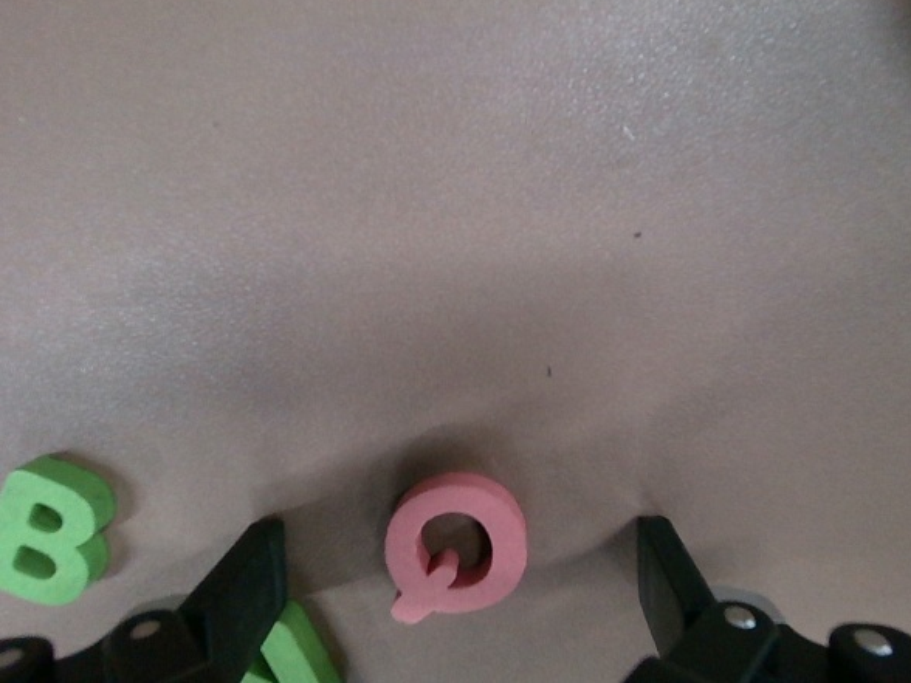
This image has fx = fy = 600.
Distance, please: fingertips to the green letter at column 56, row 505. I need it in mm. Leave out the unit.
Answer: 96
